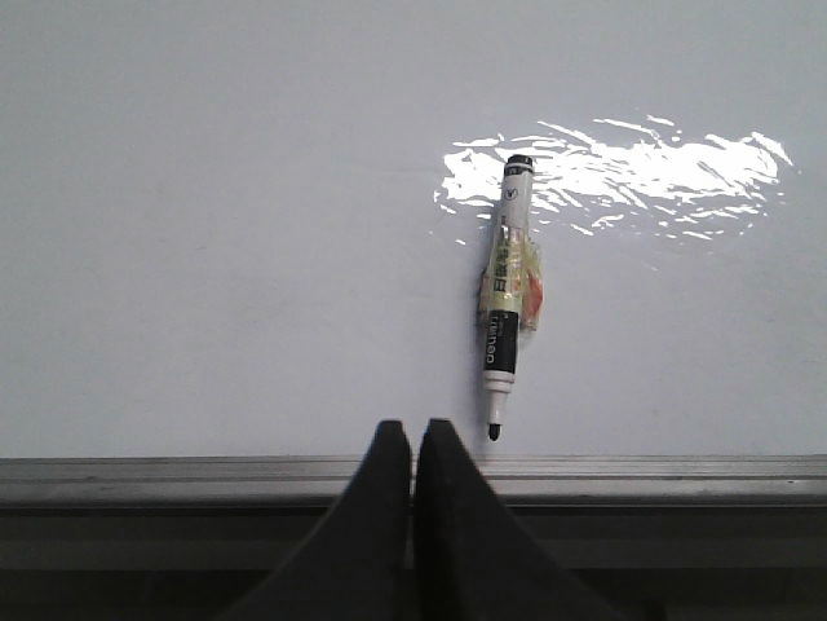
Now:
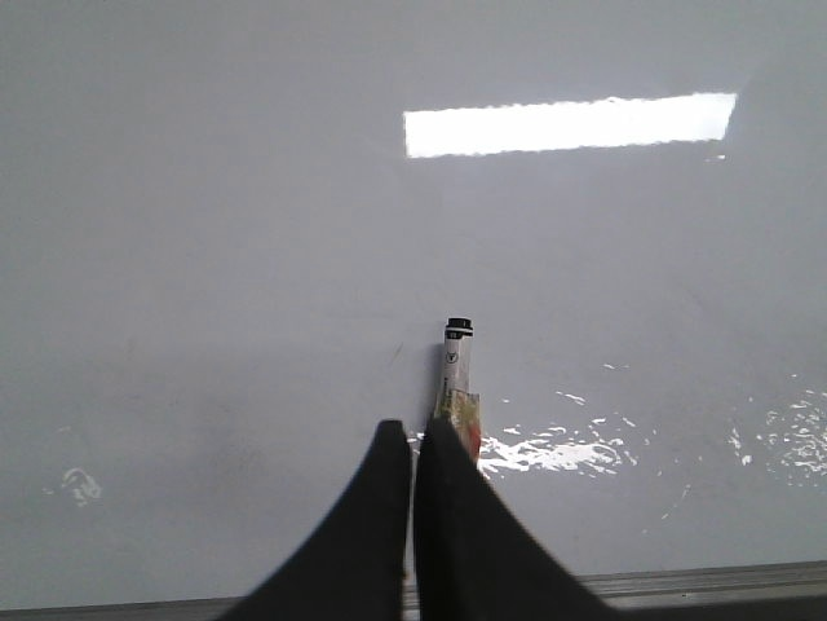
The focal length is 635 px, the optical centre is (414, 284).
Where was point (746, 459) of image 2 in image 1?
out of view
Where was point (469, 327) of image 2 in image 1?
[531, 165]
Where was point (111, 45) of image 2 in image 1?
out of view
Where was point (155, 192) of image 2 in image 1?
[197, 44]
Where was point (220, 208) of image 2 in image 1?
[262, 61]
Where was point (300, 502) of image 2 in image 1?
[335, 357]
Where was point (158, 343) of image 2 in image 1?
[189, 188]
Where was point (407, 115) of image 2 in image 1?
out of view
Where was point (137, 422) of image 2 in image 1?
[161, 265]
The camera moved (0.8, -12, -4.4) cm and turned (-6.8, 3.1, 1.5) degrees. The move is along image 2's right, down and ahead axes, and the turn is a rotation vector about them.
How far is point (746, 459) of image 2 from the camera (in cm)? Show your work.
Match in image 1: out of view, so can't triangulate
Estimated depth ≈ 37.3 cm
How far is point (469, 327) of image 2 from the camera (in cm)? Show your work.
Match in image 1: (531, 165)
Lens distortion: small
Without the rotation = (531, 165) rotated by (6.8, -3.1, -1.5) degrees = (495, 84)
Shift in y = 84 - 327 = -243 px
Pixels from centre = 84 - 284 = -200 px
Depth = (focal length · move down - pixels from centre · move ahead) / shift = (635 · (-12) - (-200) · (-4.4)) / (-243) = (-7620 - 880) / (-243) = -8500 / (-243) = 35.0 cm
